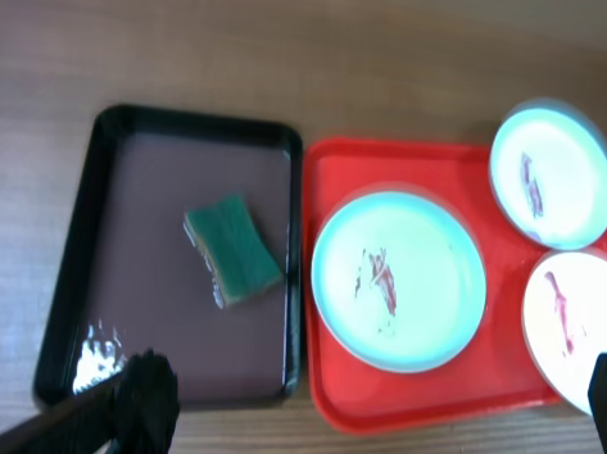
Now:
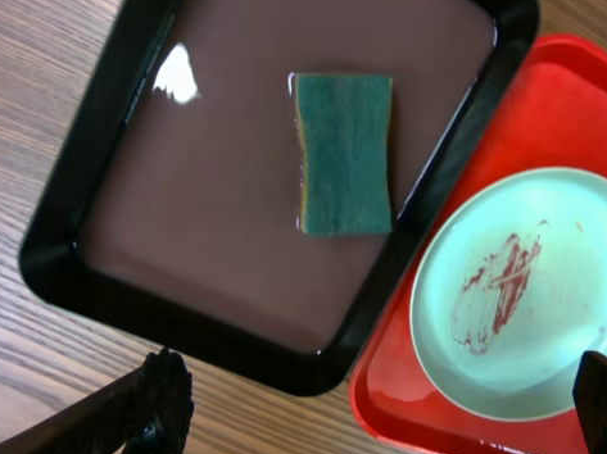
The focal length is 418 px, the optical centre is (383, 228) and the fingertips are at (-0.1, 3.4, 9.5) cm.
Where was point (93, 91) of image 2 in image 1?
[63, 269]
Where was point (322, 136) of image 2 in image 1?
[213, 238]
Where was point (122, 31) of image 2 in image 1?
[75, 233]
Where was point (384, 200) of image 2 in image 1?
[269, 259]
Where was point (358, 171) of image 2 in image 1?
[244, 248]
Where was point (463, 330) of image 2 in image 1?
[373, 324]
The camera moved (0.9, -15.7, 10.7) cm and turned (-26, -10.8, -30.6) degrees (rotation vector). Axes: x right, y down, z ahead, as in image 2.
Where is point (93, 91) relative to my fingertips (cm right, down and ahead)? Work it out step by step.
Match in image 1: (63, 269)
Lens distortion: small
Corrected for the turn = (63, 269) rotated by (26, 10.8, 30.6) degrees = (210, -71)
Disparity in y = -71 - 91 = -162 px
Pixels from centre = -71 - 228 = -299 px
Depth = (focal length × move down - pixels from centre × move ahead) / disparity = (418 × (-15.7) - (-299) × 10.7) / (-162) = (-6562.6 - (-3199.3)) / (-162) = -3363.3 / (-162) = 20.8 cm
Right of the camera ≈ -14.7 cm
Down from the camera ≈ -6.9 cm
Offset = (right, down, depth) - fingertips = (-14.7, -6.9, 20.8) - (-0.1, 3.4, 9.5) = (-14.6, -10.3, 11.3) cm
Would closing now pinch that exact spot? no
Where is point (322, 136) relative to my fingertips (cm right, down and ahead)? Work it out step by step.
Match in image 1: (213, 238)
Lens distortion: small
Corrected for the turn = (213, 238) rotated by (26, 10.8, 30.6) degrees = (353, -29)
Disparity in y = -29 - 136 = -165 px
Pixels from centre = -29 - 228 = -257 px
Depth = (focal length × move down - pixels from centre × move ahead) / disparity = (418 × (-15.7) - (-257) × 10.7) / (-165) = (-6562.6 - (-2749.9)) / (-165) = -3812.7 / (-165) = 23.1 cm
Right of the camera = (x - centre x) × depth / focal length = (322 - 383) × 23.1 / 418 = -3.4 cm
Down from the camera = (y - centre y) × depth / focal length = (136 - 228) × 23.1 / 418 = -5.1 cm
Offset = (right, down, depth) - fingertips = (-3.4, -5.1, 23.1) - (-0.1, 3.4, 9.5) = (-3.3, -8.5, 13.6) cm
Would closing now pinch that exact spot? no
